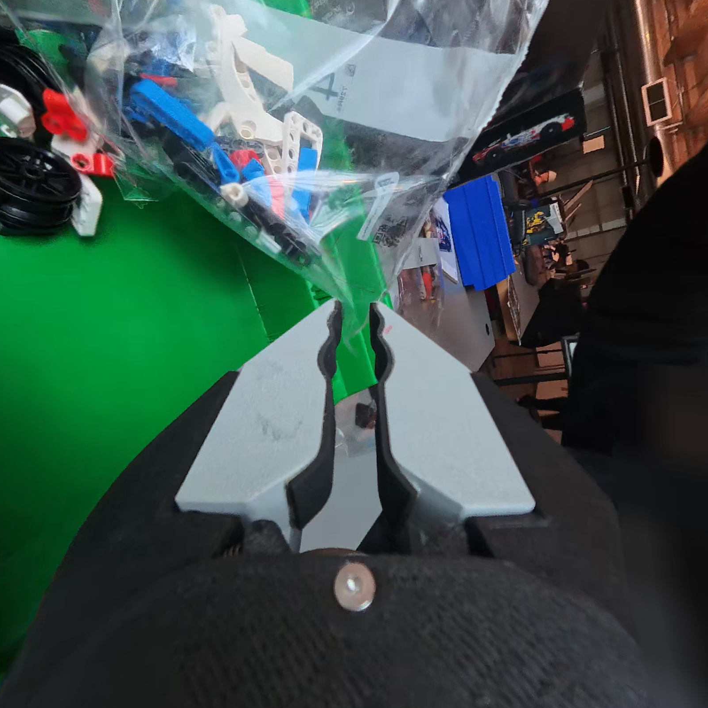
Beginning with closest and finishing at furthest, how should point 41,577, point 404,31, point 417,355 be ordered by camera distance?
point 417,355 → point 404,31 → point 41,577

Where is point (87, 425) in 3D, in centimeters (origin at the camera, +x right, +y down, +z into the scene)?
(-12.2, 3.2, 16.6)

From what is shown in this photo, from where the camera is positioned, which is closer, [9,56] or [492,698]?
[492,698]

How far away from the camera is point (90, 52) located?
0.118 m

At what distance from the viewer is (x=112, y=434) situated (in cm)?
17.4

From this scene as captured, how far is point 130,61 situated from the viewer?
11.4 cm

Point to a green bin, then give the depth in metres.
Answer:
(69, 350), 0.163 metres

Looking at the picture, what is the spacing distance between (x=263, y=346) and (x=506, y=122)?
0.487 metres

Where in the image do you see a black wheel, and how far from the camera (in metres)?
(33,184), 0.145 metres

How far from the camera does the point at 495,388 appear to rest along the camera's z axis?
90 mm

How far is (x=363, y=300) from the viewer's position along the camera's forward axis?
150mm

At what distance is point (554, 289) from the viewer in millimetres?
3506

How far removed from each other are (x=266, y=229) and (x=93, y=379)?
0.110m

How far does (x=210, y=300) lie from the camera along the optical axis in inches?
9.04

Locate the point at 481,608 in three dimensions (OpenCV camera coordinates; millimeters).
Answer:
(17, 34, 49)

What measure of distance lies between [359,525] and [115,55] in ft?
1.181

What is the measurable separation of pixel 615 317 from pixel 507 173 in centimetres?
125.0

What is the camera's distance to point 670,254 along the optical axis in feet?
0.877

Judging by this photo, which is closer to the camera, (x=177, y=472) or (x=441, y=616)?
(x=441, y=616)
